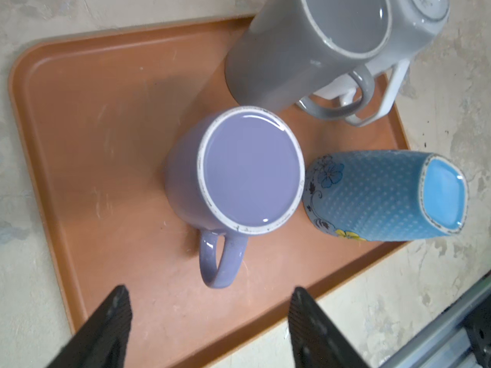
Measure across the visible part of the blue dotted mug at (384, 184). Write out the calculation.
Actual span ≈ 6.9 cm
Endpoints: (384, 150), (384, 241)
Span in pixels = 241 − 150 = 91 px
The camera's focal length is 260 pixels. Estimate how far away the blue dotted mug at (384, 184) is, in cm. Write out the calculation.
Distance = focal length × actual span / span in pixels = 260 × 6.9 / 91 = 19.7 cm
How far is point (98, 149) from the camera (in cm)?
21.5
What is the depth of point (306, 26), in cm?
15.5
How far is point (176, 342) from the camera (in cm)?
21.4
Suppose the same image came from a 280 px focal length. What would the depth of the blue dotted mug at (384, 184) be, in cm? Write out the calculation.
Distance = focal length × actual span / span in pixels = 280 × 6.9 / 91 = 21.2 cm
